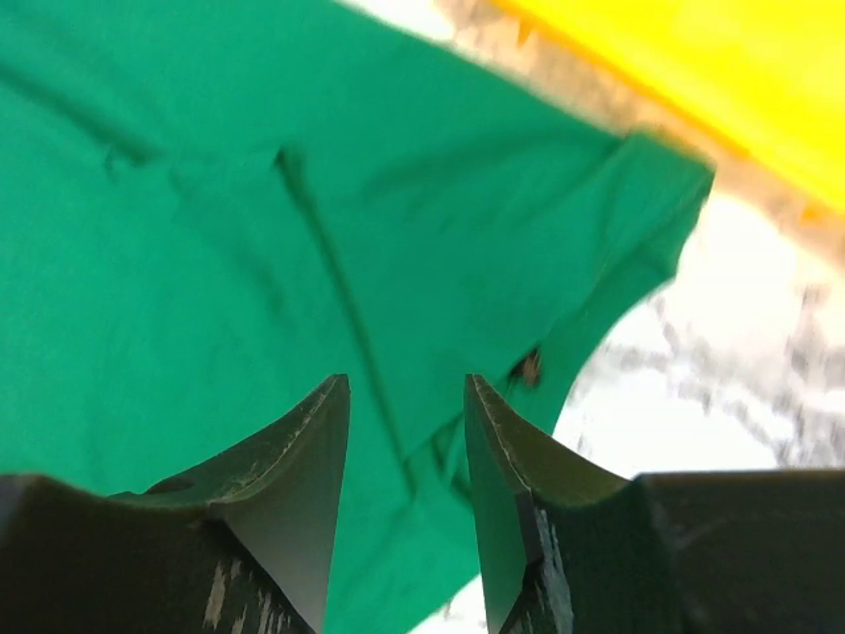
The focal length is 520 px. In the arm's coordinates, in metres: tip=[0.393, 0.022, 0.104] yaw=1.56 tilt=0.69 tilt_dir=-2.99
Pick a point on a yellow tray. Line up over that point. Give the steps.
Yellow tray: at (749, 69)
Where the gripper would land: (437, 330)
Error right in the picture ≈ 0.118 m
Error up in the picture ≈ 0.101 m
Picture right, in the arm's axes = (cos(yaw), sin(yaw)) = (cos(1.56), sin(1.56)) = (0.011, 1.000)
Picture up, in the arm's axes = (-sin(yaw), cos(yaw)) = (-1.000, 0.011)
Move = error right * picture right + error up * picture up = 0.118 * (0.011, 1.000) + 0.101 * (-1.000, 0.011) = (-0.100, 0.119) m
Target = tip + move = (0.393, 0.022) + (-0.100, 0.119) = (0.293, 0.141) m
Distance to move = sqrt((-0.100)^2 + 0.119^2) = 0.155 m
Lined up before the move (within 0.02 m)? 0.155 >= 0.02, so no
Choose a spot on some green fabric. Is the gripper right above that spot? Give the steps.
Green fabric: at (262, 197)
Where the gripper would land: (437, 330)
Error right in the picture ≈ -0.078 m
Error up in the picture ≈ 0.058 m
Picture right, in the arm's axes = (cos(yaw), sin(yaw)) = (cos(1.56), sin(1.56)) = (0.011, 1.000)
Picture up, in the arm's axes = (-sin(yaw), cos(yaw)) = (-1.000, 0.011)
Move = error right * picture right + error up * picture up = -0.078 * (0.011, 1.000) + 0.058 * (-1.000, 0.011) = (-0.059, -0.077) m
Target = tip + move = (0.393, 0.022) + (-0.059, -0.077) = (0.334, -0.055) m
Distance to move = sqrt((-0.059)^2 + (-0.077)^2) = 0.097 m
Lined up (within 0.02 m)? 0.097 >= 0.02, so no
